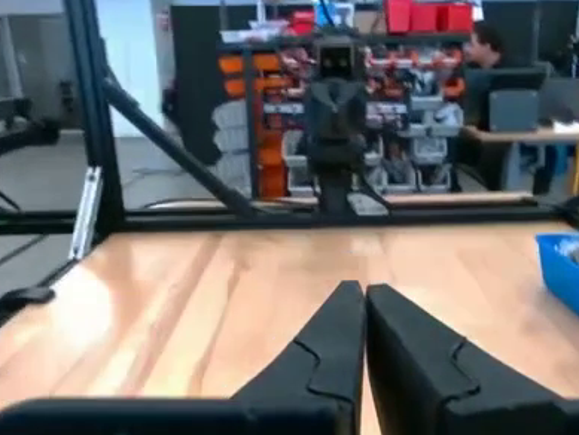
Point <90, 213> is how far from point <344, 57> in inches? -> Just about 16.5 inches.
does point <533, 340> sit closer to the lens than point <90, 213> does -> yes
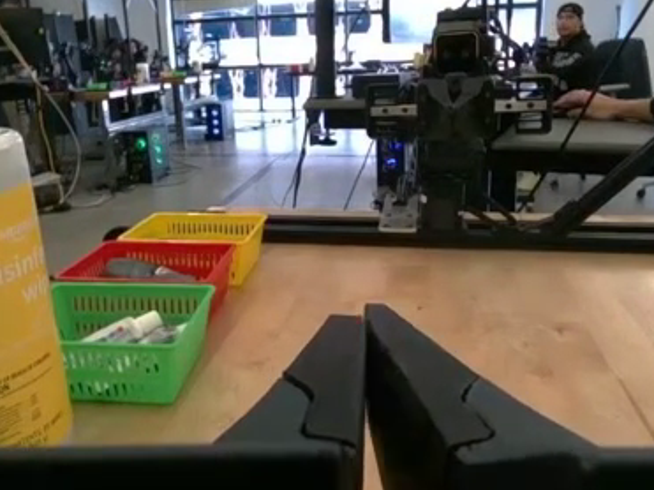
Point <297, 399> is how far from point <457, 92> in inches? -> Just about 20.6 inches.
does point <631, 249> sit closer to the lens than point <457, 92> does -> no
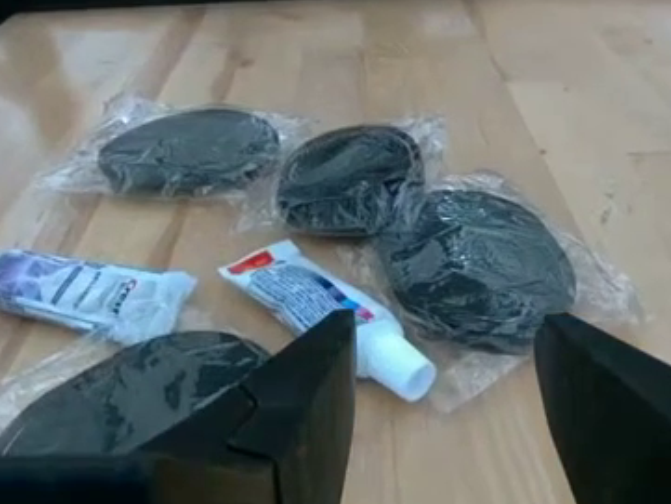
Point <268, 430> is how far from point <123, 10> in inches? -> Just about 22.5 inches.
does point <123, 10> sit closer to the lens than point <97, 417> does -> no
